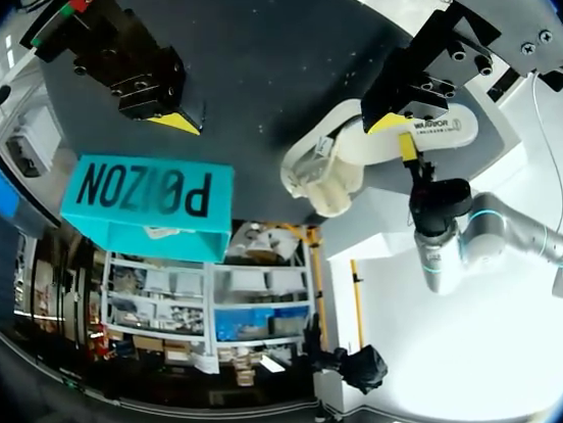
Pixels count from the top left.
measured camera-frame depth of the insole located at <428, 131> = 0.8 feet.
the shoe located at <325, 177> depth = 1.1 feet.
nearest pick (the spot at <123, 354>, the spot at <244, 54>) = The spot at <244, 54>.
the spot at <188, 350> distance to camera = 5.8 feet.
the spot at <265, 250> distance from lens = 9.0 feet.
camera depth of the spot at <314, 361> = 6.1 feet.
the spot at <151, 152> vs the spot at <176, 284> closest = The spot at <151, 152>.
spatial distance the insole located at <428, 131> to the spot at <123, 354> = 9.4 feet.
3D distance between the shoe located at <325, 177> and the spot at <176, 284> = 7.2 feet.
